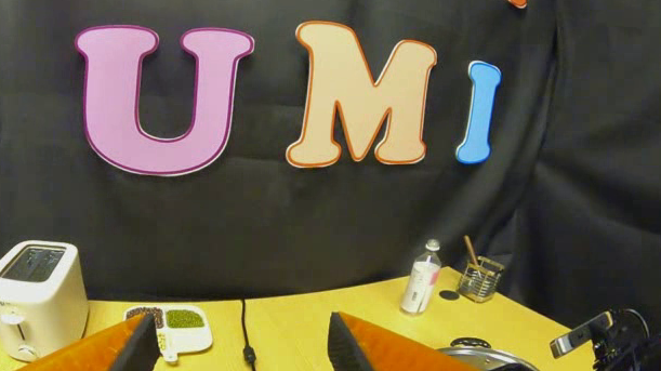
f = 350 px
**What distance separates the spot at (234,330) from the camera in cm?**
I'd estimate 56.5 centimeters.

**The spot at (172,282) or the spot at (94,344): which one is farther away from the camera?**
the spot at (172,282)

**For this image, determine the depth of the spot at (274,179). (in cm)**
I'd estimate 62.6 centimeters.

